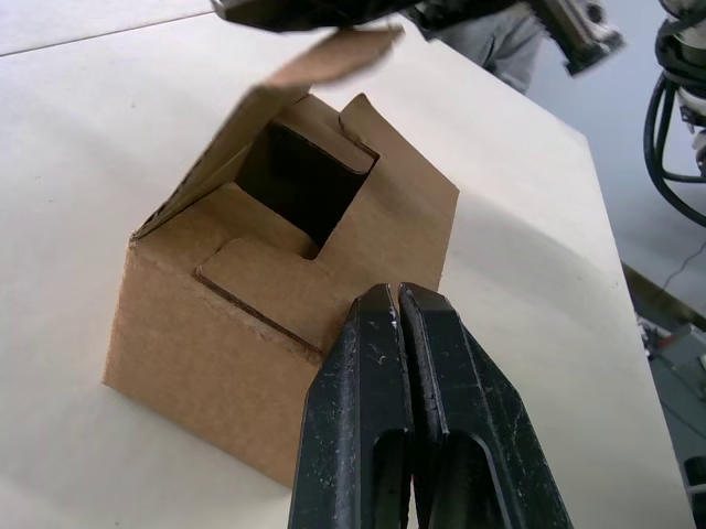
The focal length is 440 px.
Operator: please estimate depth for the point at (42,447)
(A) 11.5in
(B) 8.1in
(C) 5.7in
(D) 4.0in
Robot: D
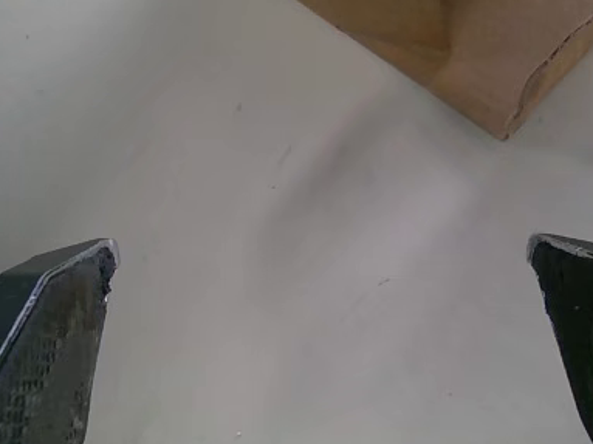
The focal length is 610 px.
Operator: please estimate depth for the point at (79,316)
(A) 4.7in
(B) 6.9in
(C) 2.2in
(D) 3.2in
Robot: D
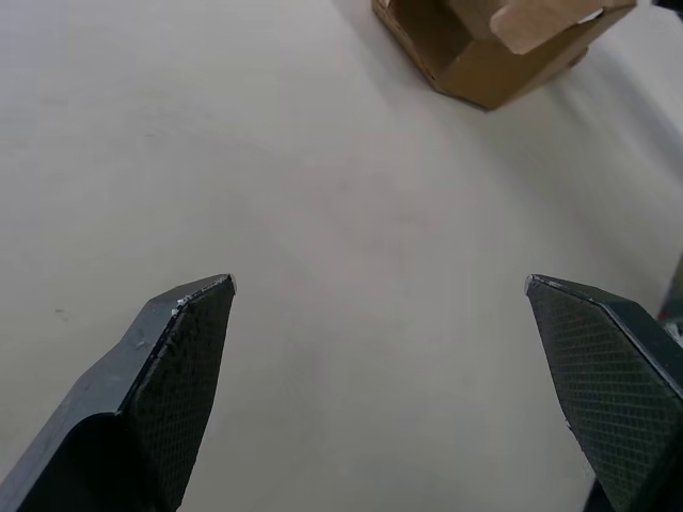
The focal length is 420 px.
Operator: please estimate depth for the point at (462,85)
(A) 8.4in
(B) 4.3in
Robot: A
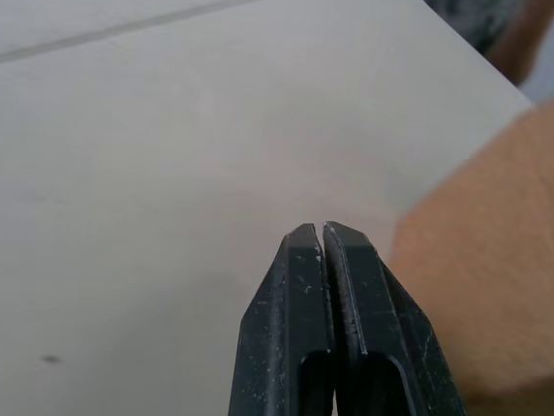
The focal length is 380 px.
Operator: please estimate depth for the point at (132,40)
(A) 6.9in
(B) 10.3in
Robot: A
